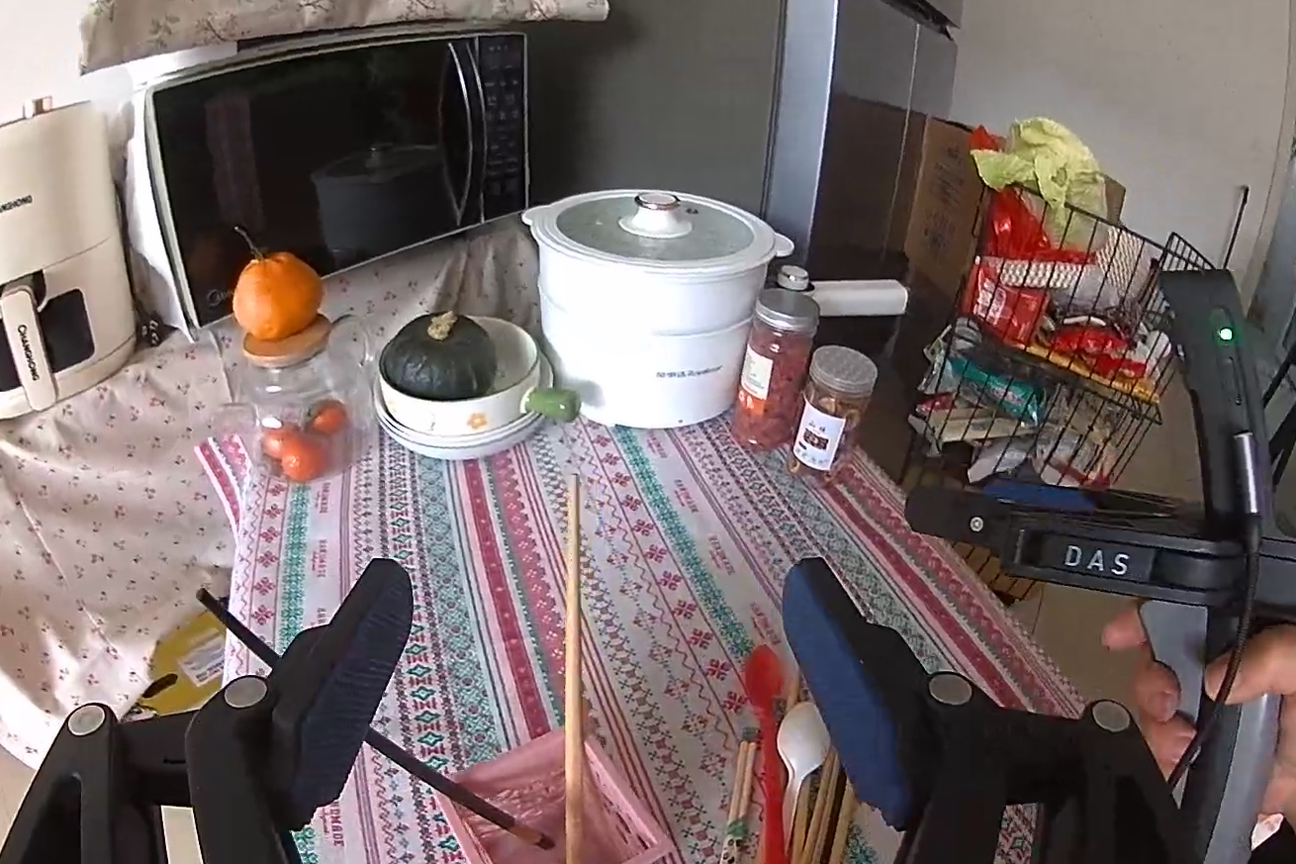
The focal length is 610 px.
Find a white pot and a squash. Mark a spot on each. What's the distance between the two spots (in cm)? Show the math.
White pot: at (649, 283), depth ~ 49.9 cm
Squash: at (440, 354), depth ~ 52.7 cm
Offset across the image ~ 19.1 cm
Depth offset = 52.7 - 49.9 = 2.8 cm
Distance = sqrt(offset across the image**2 + depth offset**2) = sqrt(19.1**2 + 2.8**2) = 19.3 cm
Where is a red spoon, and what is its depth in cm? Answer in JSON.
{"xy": [765, 672], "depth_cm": 37.5}
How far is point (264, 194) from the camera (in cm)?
51.6
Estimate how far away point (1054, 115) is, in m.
2.04
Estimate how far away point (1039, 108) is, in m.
2.07
